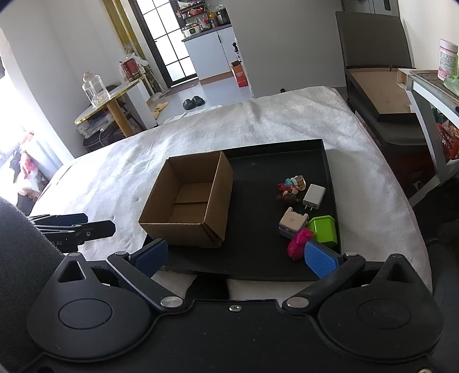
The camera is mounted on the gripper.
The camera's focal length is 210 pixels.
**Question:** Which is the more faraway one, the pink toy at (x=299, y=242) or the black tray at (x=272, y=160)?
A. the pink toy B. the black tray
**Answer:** B.

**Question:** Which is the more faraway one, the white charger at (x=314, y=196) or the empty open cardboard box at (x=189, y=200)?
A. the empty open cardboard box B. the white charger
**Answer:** A.

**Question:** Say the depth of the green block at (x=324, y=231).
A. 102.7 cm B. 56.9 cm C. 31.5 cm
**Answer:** C.

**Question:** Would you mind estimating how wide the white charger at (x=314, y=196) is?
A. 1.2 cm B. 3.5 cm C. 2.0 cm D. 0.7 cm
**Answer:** B.

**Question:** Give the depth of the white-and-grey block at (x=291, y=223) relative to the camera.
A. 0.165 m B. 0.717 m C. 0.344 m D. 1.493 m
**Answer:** C.

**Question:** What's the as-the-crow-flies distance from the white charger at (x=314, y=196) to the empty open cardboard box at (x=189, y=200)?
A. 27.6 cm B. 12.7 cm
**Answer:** A.

